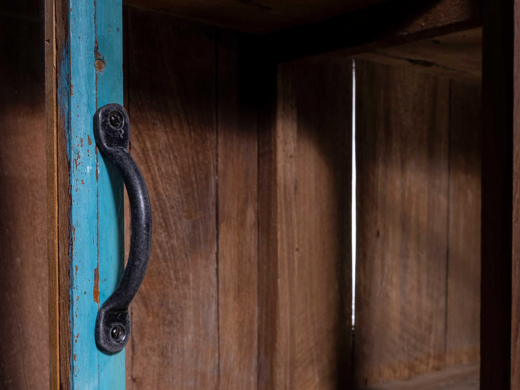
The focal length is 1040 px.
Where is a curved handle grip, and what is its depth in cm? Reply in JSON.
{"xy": [139, 226], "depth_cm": 58.3}
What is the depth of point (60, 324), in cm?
58.9
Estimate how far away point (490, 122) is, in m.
0.84
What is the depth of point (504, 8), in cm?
82.7
